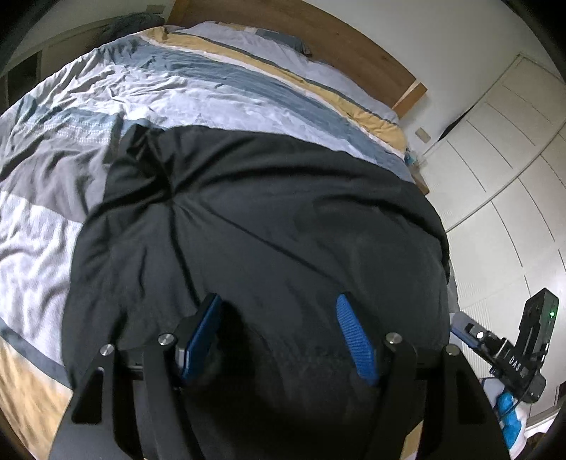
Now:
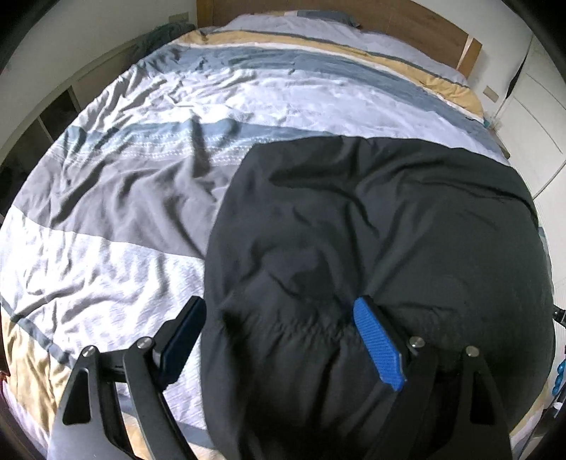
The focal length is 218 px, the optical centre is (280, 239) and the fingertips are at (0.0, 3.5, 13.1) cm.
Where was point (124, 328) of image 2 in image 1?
[29, 275]
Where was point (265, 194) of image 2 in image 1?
[136, 175]
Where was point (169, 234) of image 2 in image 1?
[74, 205]
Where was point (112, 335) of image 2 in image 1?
[19, 281]
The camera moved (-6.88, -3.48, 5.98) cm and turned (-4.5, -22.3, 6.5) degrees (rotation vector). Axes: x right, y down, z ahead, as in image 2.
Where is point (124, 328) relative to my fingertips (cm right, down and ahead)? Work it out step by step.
Same point in image 1: (29, 275)
Lens distortion: too large to triangulate
Estimated depth ≈ 18.3 cm
Right of the camera ≈ -17.5 cm
Down from the camera ≈ 10.0 cm
From the fingertips = (right, down, depth) - fingertips = (-17.5, 10.0, 18.3) - (0.0, 3.5, 13.1) = (-17.5, 6.5, 5.2) cm
Would the fingertips close on that exact spot? no
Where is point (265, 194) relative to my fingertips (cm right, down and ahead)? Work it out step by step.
Same point in image 1: (136, 175)
Lens distortion: too large to triangulate
Estimated depth ≈ 16.8 cm
Right of the camera = (x - centre x) · depth / focal length = (265 - 280) · 16.8 / 218 = -1.2 cm
Down from the camera = (y - centre y) · depth / focal length = (194 - 239) · 16.8 / 218 = -3.5 cm
From the fingertips = (right, down, depth) - fingertips = (-1.2, -3.5, 16.8) - (0.0, 3.5, 13.1) = (-1.2, -7.0, 3.7) cm
Would the fingertips close on that exact spot? no
